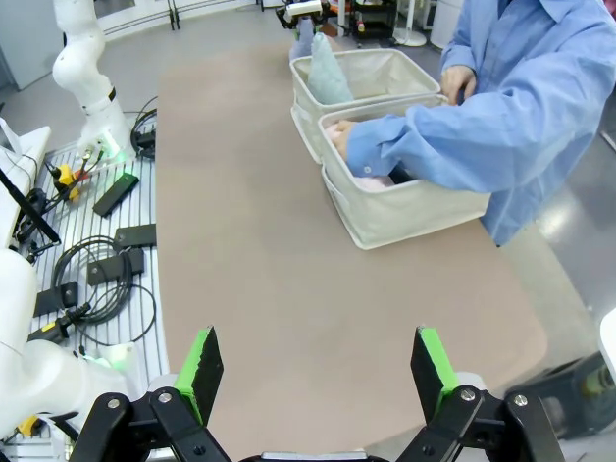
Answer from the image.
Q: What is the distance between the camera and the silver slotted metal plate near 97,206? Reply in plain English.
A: About 861 millimetres.
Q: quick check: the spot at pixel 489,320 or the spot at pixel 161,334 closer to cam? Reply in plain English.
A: I'd say the spot at pixel 489,320.
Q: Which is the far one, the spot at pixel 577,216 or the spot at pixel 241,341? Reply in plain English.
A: I'd go with the spot at pixel 577,216.
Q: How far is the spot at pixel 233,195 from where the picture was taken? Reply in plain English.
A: Close to 687 millimetres.
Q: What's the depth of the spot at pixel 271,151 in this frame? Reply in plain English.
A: It's roughly 760 millimetres from the lens.
